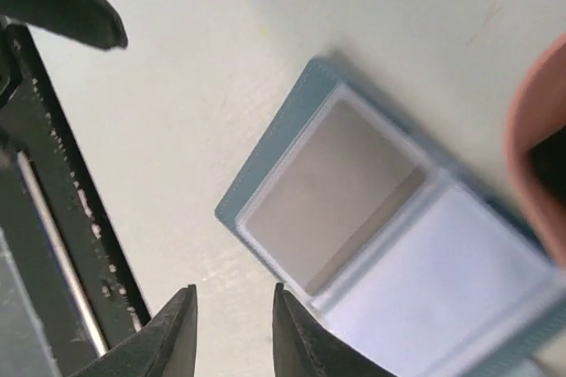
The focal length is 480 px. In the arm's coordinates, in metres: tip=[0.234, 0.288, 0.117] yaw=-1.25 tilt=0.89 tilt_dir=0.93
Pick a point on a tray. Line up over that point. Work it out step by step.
Tray: at (555, 190)
Going straight down, the gripper lands at: (358, 243)
Error right in the picture ≈ 0.080 m
Error up in the picture ≈ 0.030 m
Picture right, in the arm's axes = (cos(yaw), sin(yaw)) = (cos(-1.25), sin(-1.25)) = (0.315, -0.949)
Picture up, in the arm's axes = (-sin(yaw), cos(yaw)) = (0.949, 0.315)
Move = error right × picture right + error up × picture up = 0.080 × (0.315, -0.949) + 0.030 × (0.949, 0.315) = (0.054, -0.066) m
New position = tip + move = (0.234, 0.288) + (0.054, -0.066) = (0.288, 0.222) m
Length of the move = √(0.054² + (-0.066)²) = 0.085 m
Lined up before moving (within 0.02 m)? 0.085 ≥ 0.02, so no
